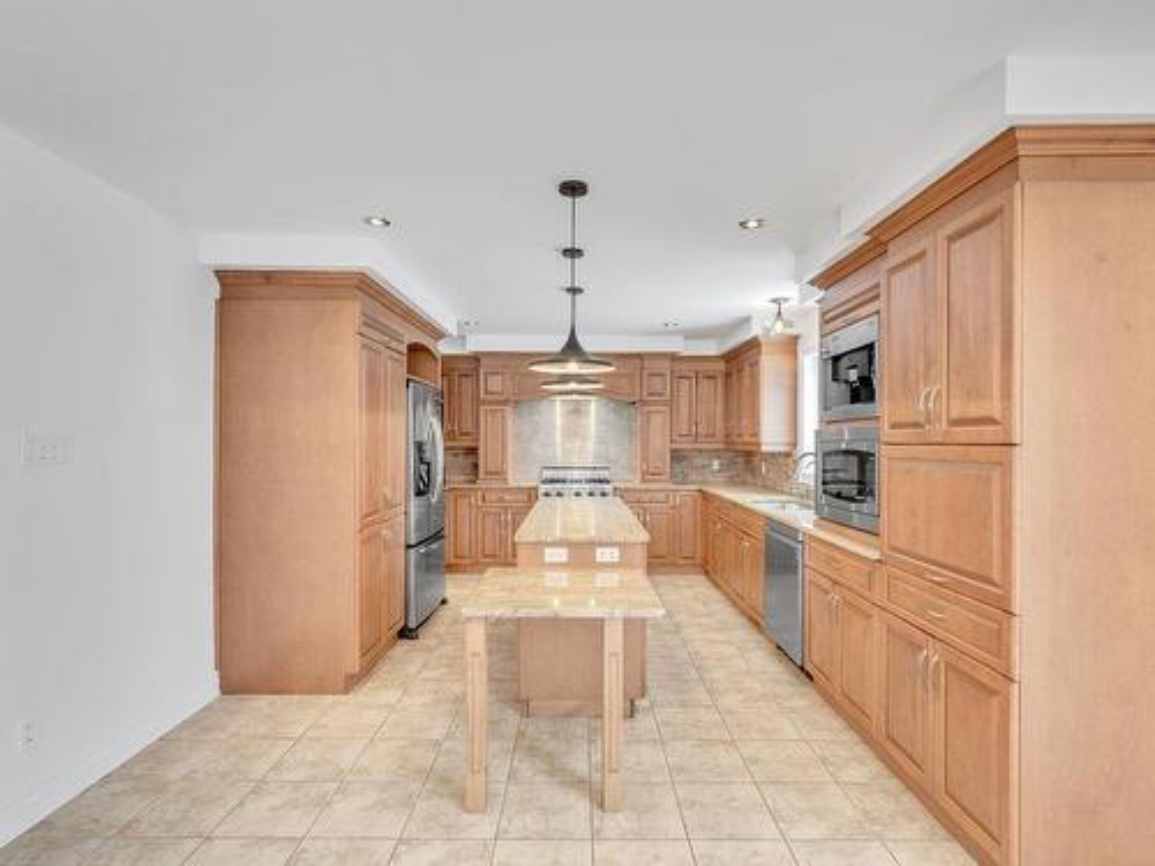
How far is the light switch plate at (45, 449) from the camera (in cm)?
240.4
